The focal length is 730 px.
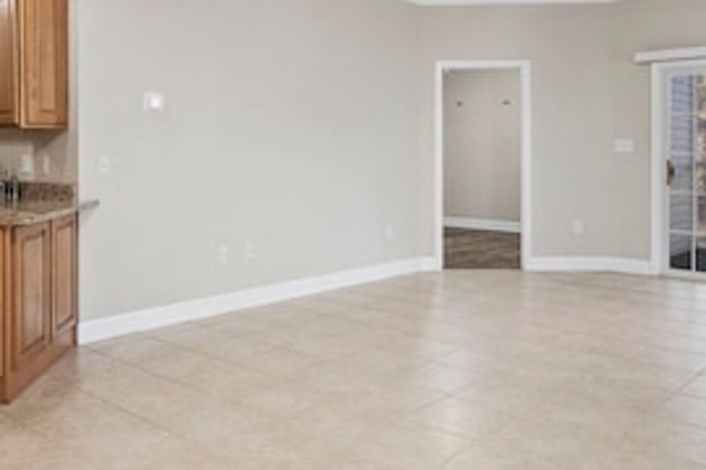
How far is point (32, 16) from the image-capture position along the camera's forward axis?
4.37m

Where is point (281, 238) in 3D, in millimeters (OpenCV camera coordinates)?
(-593, 10, 5953)

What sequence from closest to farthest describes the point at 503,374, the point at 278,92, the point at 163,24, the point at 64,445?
1. the point at 64,445
2. the point at 503,374
3. the point at 163,24
4. the point at 278,92

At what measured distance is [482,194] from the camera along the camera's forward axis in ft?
35.2

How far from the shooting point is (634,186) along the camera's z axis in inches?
280

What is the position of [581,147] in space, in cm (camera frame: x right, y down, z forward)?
(226, -89, 726)

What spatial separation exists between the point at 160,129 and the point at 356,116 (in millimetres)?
2146

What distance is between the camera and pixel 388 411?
355cm

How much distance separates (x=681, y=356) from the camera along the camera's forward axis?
447cm

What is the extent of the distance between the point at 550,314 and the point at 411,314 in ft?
3.35

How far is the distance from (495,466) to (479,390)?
2.90 ft

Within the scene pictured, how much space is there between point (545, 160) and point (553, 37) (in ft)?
4.03

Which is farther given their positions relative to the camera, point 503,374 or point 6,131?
point 6,131

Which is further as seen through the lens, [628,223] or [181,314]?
[628,223]

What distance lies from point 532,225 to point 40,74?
4856 mm

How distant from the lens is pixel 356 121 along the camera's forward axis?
660cm

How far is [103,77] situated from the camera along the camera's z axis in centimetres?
460

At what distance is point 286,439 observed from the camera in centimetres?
322

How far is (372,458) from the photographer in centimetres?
304

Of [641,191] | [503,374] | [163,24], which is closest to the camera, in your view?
[503,374]

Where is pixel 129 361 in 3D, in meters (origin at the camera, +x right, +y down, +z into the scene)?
(-1.31, 0.72, 4.31)

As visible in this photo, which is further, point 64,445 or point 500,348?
point 500,348

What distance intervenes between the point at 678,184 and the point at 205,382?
502 cm
